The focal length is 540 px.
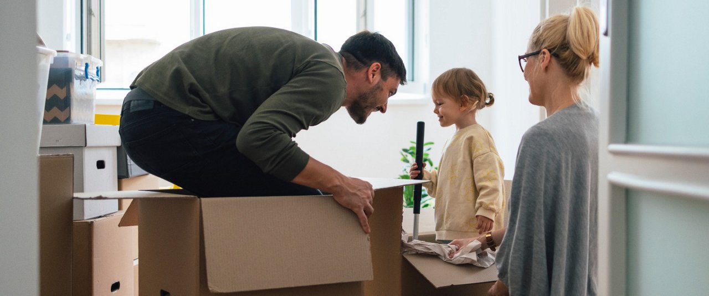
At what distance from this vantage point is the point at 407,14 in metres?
3.79

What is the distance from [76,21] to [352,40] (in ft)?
8.77

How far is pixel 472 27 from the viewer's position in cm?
351

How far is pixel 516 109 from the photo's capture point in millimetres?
3004

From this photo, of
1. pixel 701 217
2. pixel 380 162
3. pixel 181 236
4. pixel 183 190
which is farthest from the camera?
pixel 380 162

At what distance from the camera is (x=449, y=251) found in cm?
142

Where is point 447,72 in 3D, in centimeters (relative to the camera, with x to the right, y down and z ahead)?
(37, -30, 214)

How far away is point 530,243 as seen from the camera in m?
1.15

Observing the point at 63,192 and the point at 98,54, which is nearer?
the point at 63,192

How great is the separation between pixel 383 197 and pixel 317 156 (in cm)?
212

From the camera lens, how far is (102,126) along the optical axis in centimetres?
174

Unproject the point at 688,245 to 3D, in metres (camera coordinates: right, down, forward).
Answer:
(0.43, 0.12, 0.69)

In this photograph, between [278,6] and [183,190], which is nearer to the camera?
[183,190]

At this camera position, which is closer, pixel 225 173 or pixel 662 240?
pixel 662 240

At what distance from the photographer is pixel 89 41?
3.60 m

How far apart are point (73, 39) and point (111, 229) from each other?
2348 millimetres

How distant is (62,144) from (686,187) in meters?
1.62

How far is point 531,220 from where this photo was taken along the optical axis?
3.77 ft

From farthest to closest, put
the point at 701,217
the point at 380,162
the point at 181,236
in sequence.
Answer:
1. the point at 380,162
2. the point at 181,236
3. the point at 701,217

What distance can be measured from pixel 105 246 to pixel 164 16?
8.07 feet

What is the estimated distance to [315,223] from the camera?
1.17 m

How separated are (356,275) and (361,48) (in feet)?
2.42

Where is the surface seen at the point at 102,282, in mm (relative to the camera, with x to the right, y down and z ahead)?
(-754, 404, 1618)
